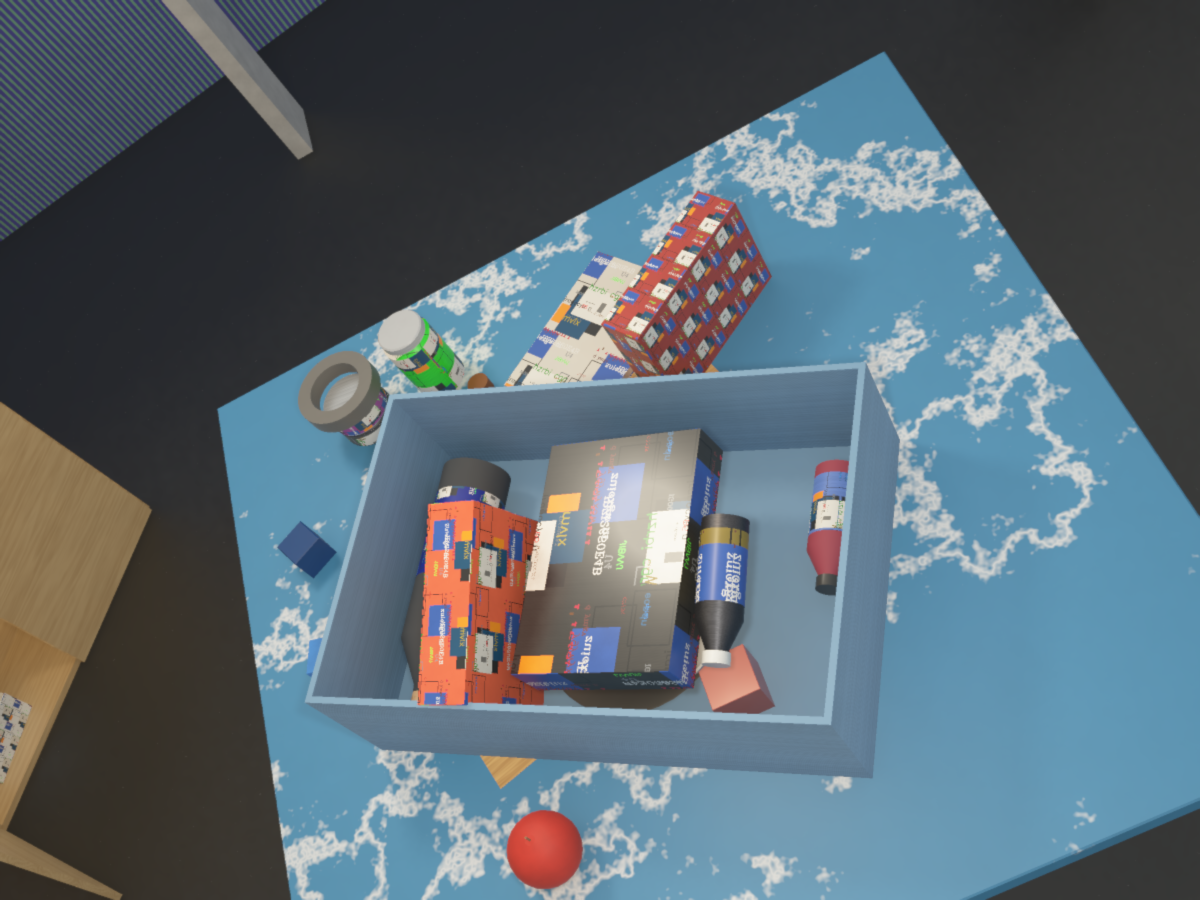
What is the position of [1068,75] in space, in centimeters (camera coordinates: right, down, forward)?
(99.2, -79.3, 293.8)

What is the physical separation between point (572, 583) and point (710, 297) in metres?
0.42

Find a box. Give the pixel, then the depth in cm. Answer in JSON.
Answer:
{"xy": [689, 292], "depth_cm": 167.7}

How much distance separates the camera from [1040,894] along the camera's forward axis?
2.18 meters

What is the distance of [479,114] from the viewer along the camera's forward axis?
3626mm

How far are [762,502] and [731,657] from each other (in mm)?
223

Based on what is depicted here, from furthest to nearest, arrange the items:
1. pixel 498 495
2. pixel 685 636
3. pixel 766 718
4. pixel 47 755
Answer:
pixel 47 755
pixel 498 495
pixel 685 636
pixel 766 718

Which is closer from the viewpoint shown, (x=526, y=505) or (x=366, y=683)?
(x=366, y=683)

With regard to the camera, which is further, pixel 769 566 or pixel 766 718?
pixel 769 566

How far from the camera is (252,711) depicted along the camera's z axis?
9.707 ft

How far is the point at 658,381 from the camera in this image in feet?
5.16

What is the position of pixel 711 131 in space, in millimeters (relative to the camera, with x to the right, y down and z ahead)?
(262, -750, 3267)

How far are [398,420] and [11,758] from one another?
6.288 ft

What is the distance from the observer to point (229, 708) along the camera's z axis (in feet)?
9.80

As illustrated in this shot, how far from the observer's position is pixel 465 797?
1605mm

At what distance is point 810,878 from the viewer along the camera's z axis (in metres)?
1.41

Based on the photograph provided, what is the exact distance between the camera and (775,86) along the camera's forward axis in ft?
10.69

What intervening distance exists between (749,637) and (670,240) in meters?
0.49
